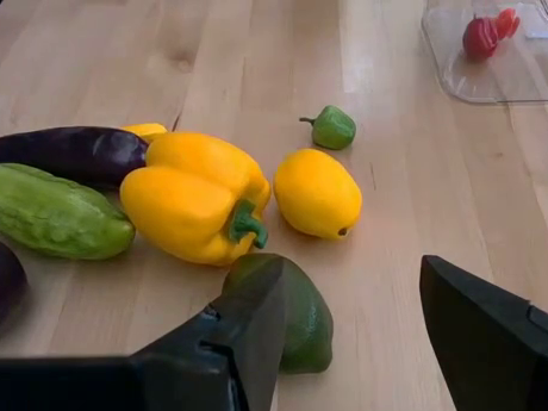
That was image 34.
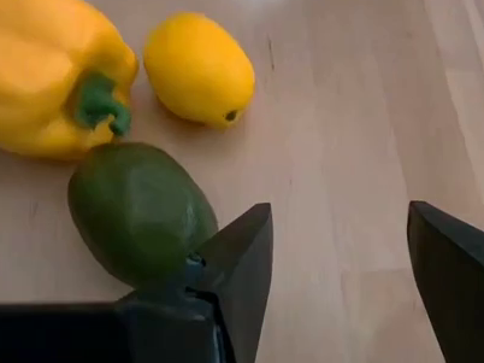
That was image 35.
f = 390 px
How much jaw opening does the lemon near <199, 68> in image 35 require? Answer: 6cm.
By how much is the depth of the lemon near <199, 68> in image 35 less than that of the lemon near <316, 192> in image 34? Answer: 5cm.
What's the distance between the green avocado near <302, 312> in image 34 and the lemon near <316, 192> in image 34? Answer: 8cm.
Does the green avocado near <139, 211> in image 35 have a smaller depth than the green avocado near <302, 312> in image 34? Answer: Yes.
